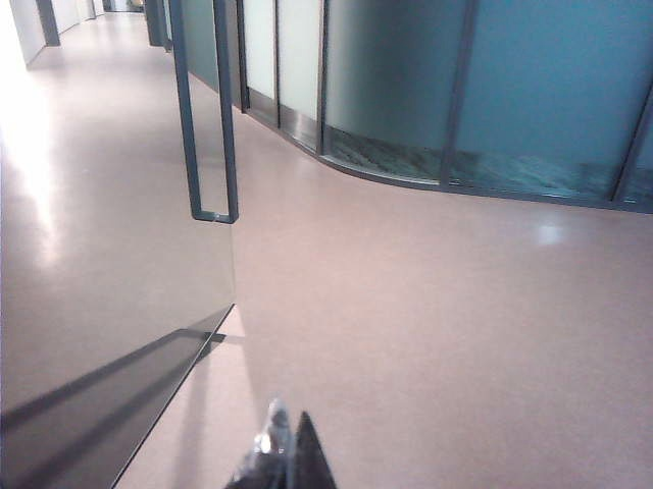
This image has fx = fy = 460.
The actual distance between the surface at (362, 73) and the surface at (329, 286) is close to 1.4 m.
The vector from the surface at (235, 46) to the surface at (406, 349) has a length of 2.9 m.
When the surface at (523, 335) and the surface at (521, 165) are compared by distance to the camera, the closer is the surface at (523, 335).
The scene depth at the surface at (329, 286) is 1.8 m.
From the viewpoint of this photo, the surface at (235, 46) is 3.5 m away.
